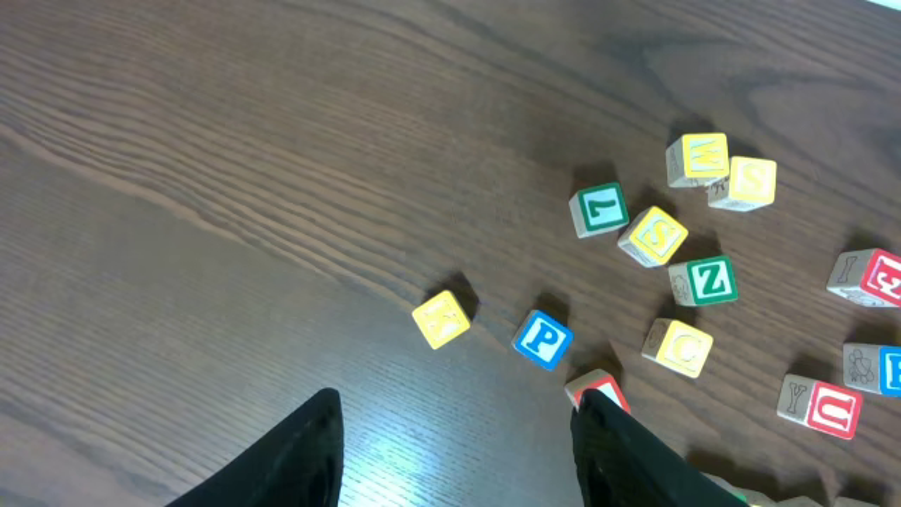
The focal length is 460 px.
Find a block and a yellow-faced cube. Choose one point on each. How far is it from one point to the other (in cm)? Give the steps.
Block: at (655, 234), depth ~ 30.9 cm
Yellow-faced cube: at (442, 321), depth ~ 31.1 cm
Difference across the image ~ 15.6 cm
Depth difference = 31.1 - 30.9 = 0.2 cm
Straight-line distance = sqrt(difference across the image**2 + depth difference**2) = sqrt(15.6**2 + 0.2**2) = 15.6 cm
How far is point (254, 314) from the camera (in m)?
0.350
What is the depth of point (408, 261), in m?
0.348
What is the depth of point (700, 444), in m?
0.322
